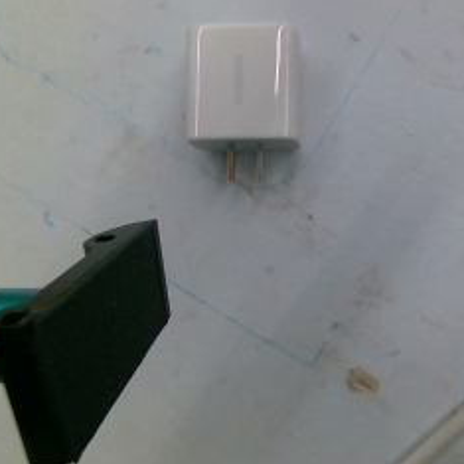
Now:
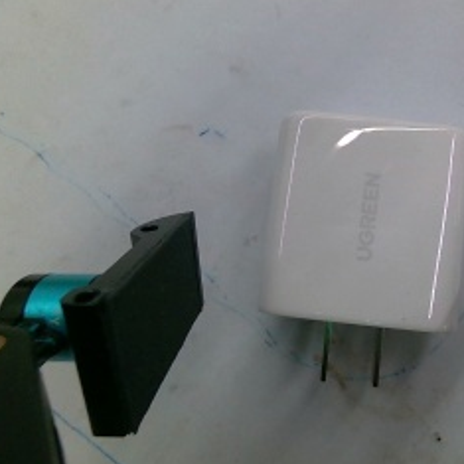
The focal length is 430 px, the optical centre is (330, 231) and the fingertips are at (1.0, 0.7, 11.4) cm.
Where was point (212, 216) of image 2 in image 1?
[160, 102]
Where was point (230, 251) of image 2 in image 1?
[173, 123]
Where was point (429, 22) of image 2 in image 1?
out of view
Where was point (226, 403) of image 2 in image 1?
[183, 211]
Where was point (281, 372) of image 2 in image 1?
[213, 190]
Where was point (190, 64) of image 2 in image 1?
[132, 7]
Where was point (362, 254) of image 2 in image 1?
[237, 100]
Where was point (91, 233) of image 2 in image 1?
[87, 122]
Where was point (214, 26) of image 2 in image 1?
out of view
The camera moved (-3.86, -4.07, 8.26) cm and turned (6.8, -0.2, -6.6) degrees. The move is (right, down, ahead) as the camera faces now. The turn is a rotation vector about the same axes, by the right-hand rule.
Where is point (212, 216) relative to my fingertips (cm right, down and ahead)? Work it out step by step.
In image 1: (160, 102)
Lens distortion: small
Corrected for the turn = (160, 102) rotated by (-6.8, 0.2, 6.6) degrees = (179, 138)
Disparity in y = 138 - 216 = -78 px
Pixels from centre = 138 - 231 = -93 px
Depth = (focal length · move down - pixels from centre · move ahead) / disparity = (430 · (-4.07) - (-93) · 8.26) / (-78) = (-1750.1 - (-768.18)) / (-78) = -981.92 / (-78) = 12.6 cm
Right of the camera = (x - centre x) · depth / focal length = (212 - 330) · 12.6 / 430 = -3.5 cm
Down from the camera = (y - centre y) · depth / focal length = (216 - 231) · 12.6 / 430 = -0.4 cm
From the fingertips = (right, down, depth) - fingertips = (-3.5, -0.4, 12.6) - (1.0, 0.7, 11.4) = (-4.5, -1.1, 1.2) cm
Between the fingers? no
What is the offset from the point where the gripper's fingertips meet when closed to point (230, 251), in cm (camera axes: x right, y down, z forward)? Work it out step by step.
In image 1: (173, 123)
Lens distortion: small
Corrected for the turn = (173, 123) rotated by (-6.8, 0.2, 6.6) degrees = (189, 159)
Disparity in y = 159 - 251 = -92 px
Pixels from centre = 159 - 231 = -72 px
Depth = (focal length · move down - pixels from centre · move ahead) / disparity = (430 · (-4.07) - (-72) · 8.26) / (-92) = (-1750.1 - (-594.72)) / (-92) = -1155.38 / (-92) = 12.6 cm
Right of the camera = (x - centre x) · depth / focal length = (230 - 330) · 12.6 / 430 = -2.9 cm
Down from the camera = (y - centre y) · depth / focal length = (251 - 231) · 12.6 / 430 = 0.6 cm
From the fingertips = (right, down, depth) - fingertips = (-2.9, 0.6, 12.6) - (1.0, 0.7, 11.4) = (-3.9, -0.1, 1.2) cm
Between the fingers? maybe
